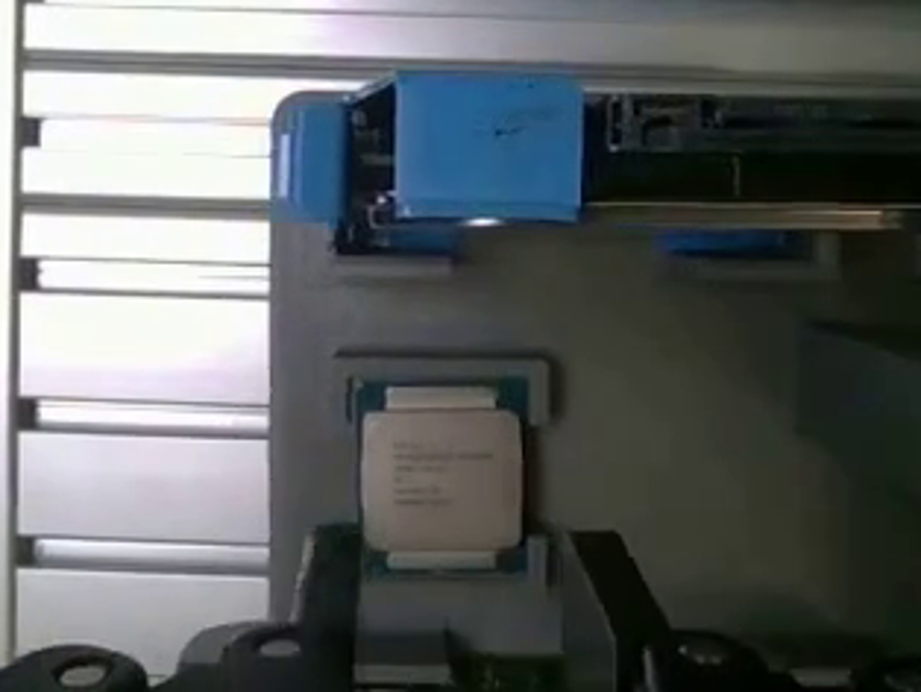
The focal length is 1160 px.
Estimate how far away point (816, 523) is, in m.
0.313
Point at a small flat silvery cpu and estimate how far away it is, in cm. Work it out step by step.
Location: (444, 476)
Endpoints: (362, 482), (523, 482)
Size in pixels = 523 - 362 = 161 px
Physical size ≈ 4.2 cm
Depth = focal length · physical size / size in pixels = 1160 · 4.2 / 161 = 30.3 cm
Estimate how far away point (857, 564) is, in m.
0.313
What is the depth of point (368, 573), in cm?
30.7
